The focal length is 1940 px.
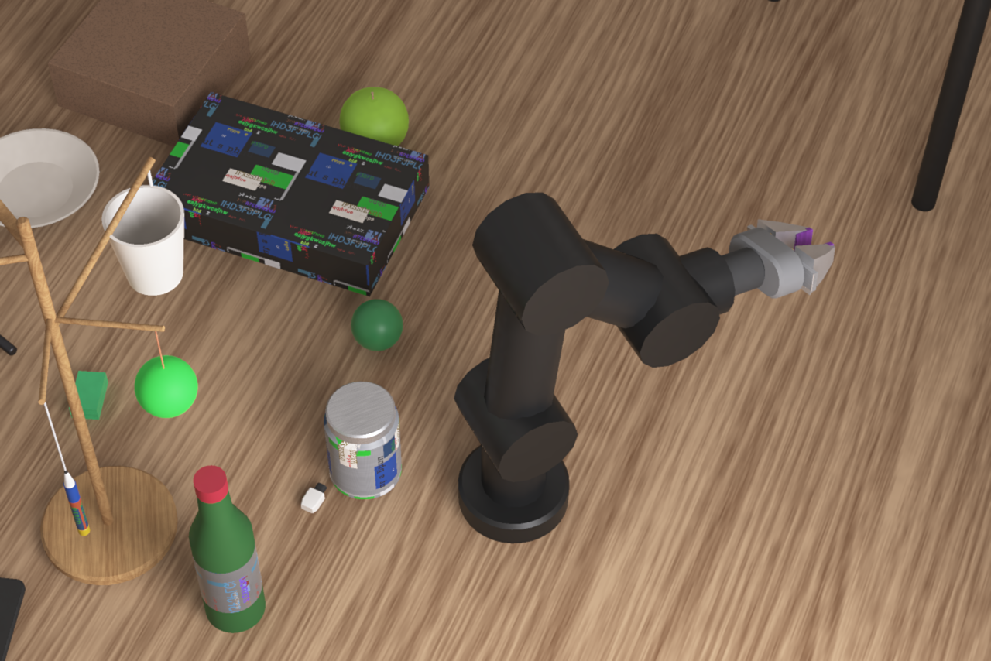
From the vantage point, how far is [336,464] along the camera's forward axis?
6.467 ft

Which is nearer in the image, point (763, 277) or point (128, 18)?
point (763, 277)

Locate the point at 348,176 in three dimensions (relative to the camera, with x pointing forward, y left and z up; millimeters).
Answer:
(2208, 168, 175)

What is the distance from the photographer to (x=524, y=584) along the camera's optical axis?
1.952 m

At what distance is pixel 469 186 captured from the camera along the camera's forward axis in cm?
227.5

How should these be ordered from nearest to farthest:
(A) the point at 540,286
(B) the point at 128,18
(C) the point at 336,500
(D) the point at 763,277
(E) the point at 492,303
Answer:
(A) the point at 540,286 < (D) the point at 763,277 < (C) the point at 336,500 < (E) the point at 492,303 < (B) the point at 128,18

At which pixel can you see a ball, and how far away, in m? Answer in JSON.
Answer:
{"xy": [166, 386], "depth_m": 1.732}

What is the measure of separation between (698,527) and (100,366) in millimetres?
669

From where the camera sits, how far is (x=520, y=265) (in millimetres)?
1683

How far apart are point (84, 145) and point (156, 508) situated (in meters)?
0.513

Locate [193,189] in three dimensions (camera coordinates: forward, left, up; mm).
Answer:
(2195, 341, 160)

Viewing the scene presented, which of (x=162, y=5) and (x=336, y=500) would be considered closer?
(x=336, y=500)

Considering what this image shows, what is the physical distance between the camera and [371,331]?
6.849ft

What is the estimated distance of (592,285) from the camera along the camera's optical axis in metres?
1.704

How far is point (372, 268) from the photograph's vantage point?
2149 millimetres

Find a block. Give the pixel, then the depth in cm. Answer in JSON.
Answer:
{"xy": [91, 392], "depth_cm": 207.0}

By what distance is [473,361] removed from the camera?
212.0cm

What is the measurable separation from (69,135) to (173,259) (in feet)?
1.903

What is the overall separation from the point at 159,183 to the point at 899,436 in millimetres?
867
